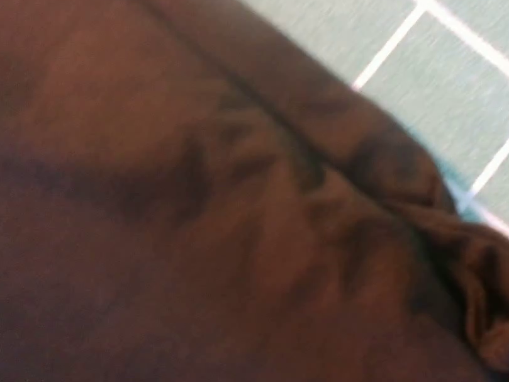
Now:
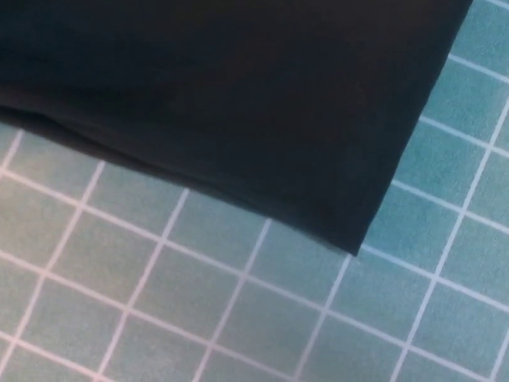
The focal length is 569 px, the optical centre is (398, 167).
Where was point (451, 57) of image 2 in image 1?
out of view
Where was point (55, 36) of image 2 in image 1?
out of view
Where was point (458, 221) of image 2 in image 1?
out of view
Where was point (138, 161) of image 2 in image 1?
out of view
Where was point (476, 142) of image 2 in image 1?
out of view
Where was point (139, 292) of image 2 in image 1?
out of view
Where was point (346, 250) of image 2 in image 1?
out of view
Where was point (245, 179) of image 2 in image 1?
out of view
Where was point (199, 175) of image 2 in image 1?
out of view
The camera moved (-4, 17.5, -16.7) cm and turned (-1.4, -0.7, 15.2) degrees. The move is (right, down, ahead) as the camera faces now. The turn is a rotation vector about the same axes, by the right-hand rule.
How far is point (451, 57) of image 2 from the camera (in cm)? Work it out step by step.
In image 1: out of view, so can't triangulate
Estimated depth ≈ 32.2 cm
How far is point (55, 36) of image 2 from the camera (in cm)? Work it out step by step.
In image 1: out of view, so can't triangulate
Estimated depth ≈ 31.0 cm
